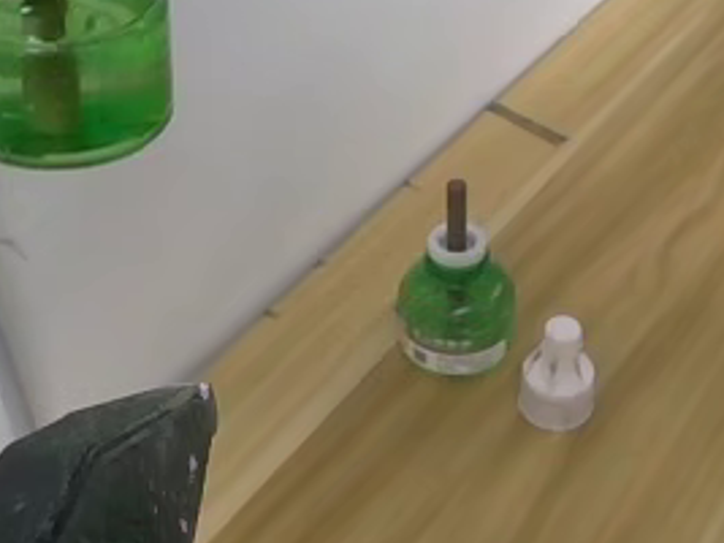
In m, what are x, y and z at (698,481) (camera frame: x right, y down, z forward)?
(0.119, 0.075, 0.370)

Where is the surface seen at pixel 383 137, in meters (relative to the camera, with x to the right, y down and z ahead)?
(0.010, -0.060, 0.495)

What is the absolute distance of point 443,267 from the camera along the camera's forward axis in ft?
1.33

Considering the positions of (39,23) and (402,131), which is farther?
(402,131)

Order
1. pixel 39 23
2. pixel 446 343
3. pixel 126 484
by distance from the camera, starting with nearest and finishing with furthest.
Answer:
1. pixel 126 484
2. pixel 39 23
3. pixel 446 343

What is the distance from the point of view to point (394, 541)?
372mm

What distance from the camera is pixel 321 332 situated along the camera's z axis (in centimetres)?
45.4

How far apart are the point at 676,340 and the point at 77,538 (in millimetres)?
378

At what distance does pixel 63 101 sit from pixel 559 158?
35.4cm

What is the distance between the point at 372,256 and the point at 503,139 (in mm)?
105

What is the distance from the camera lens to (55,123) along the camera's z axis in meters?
0.21

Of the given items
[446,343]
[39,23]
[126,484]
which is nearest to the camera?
[126,484]

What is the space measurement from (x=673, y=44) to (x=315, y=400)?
1.015 feet

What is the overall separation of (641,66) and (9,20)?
445 millimetres

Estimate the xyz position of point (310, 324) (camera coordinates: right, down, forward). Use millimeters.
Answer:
(-21, 23, 459)

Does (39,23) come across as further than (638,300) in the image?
No

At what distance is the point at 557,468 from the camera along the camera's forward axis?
0.38m

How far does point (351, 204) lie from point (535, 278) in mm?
91

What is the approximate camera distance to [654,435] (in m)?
0.39

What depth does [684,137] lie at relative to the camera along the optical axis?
0.53 metres

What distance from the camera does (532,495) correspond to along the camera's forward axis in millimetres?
377

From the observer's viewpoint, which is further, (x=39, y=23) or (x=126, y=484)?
(x=39, y=23)

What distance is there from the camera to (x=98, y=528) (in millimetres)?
76
